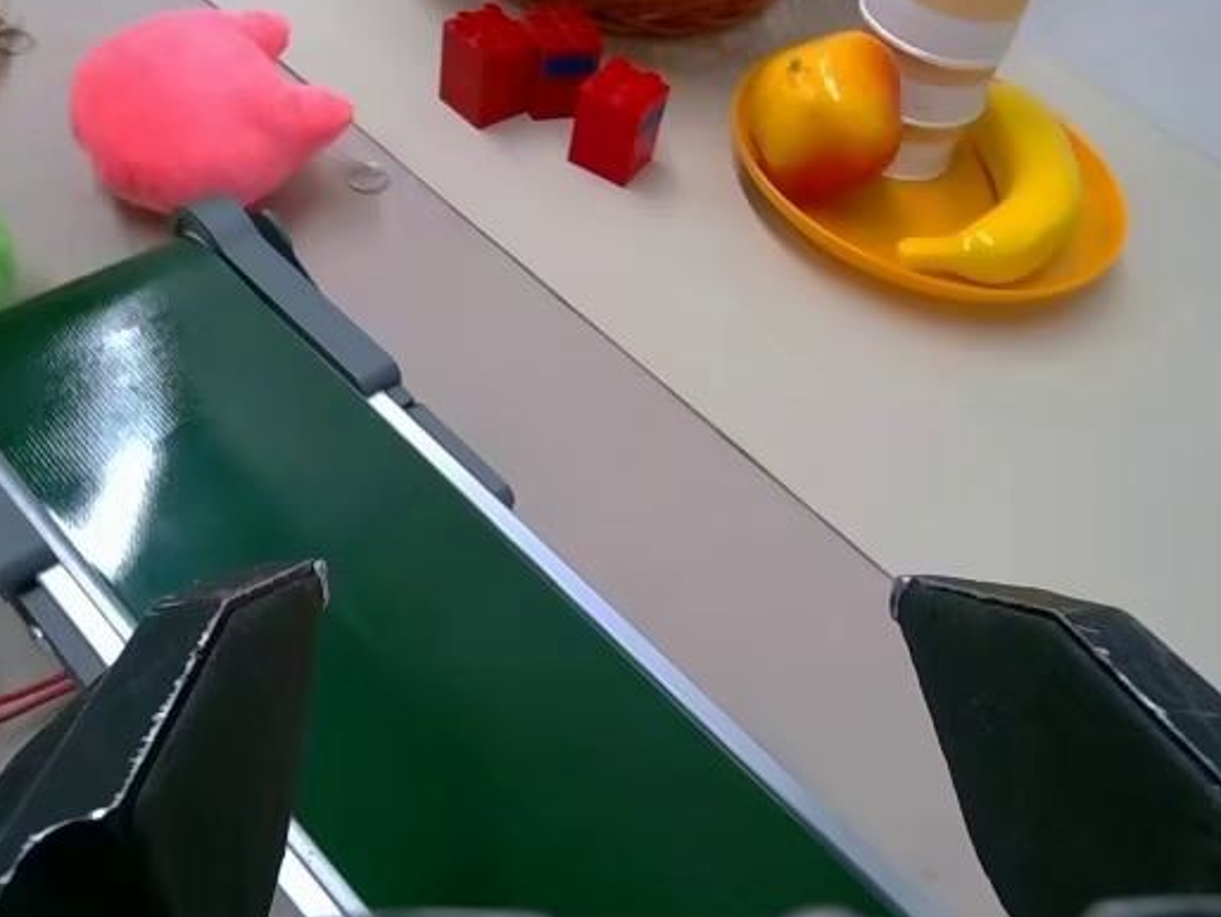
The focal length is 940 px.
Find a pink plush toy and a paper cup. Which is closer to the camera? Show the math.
Pink plush toy: at (186, 112), depth ~ 33.5 cm
Paper cup: at (941, 17), depth ~ 39.2 cm
Compare the depths: 33.5 < 39.2
Closer: pink plush toy
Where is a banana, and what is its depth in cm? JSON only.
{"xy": [1003, 245], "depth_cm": 39.5}
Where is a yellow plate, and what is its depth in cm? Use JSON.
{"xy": [861, 226], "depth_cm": 42.2}
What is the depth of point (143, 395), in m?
0.232
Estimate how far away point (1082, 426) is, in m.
0.380
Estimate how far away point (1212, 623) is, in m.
0.334
